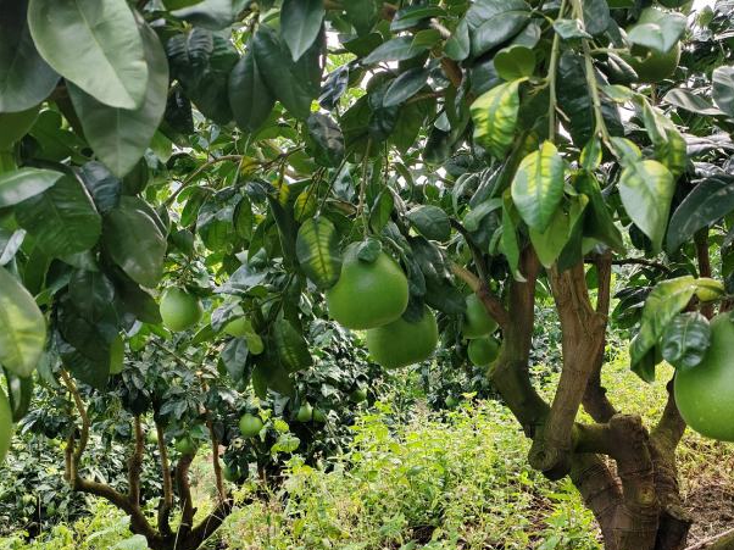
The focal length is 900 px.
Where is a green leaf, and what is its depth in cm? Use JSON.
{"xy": [126, 123], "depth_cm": 75.8}
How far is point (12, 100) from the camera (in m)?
0.733
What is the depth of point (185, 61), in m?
0.944
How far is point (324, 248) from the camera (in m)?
1.265
